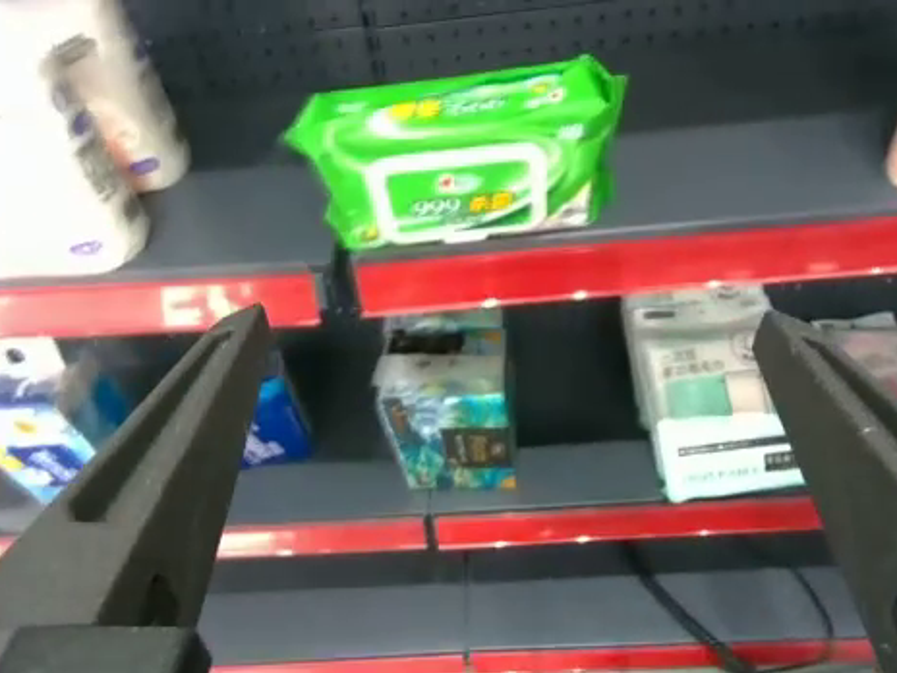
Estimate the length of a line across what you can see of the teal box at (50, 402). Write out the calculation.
Real size ≈ 15.6 cm
Edges: (2, 452), (92, 361)
Size in pixels = √((92 - 2)² + (452 - 361)²) = 128 px
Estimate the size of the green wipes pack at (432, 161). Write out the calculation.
Real size ≈ 18.8 cm
Edges: (322, 177), (609, 136)
Size in pixels = √((609 - 322)² + (177 - 136)²) = 290 px
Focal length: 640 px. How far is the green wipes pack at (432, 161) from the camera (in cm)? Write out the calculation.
Distance = focal length × real size / size in pixels = 640 × 18.8 / 290 = 41.5 cm
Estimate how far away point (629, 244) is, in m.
0.455
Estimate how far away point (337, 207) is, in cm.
46.2
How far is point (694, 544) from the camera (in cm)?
110.0
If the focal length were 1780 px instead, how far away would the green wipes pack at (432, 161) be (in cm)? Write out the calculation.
Distance = focal length × real size / size in pixels = 1780 × 18.8 / 290 = 115.4 cm
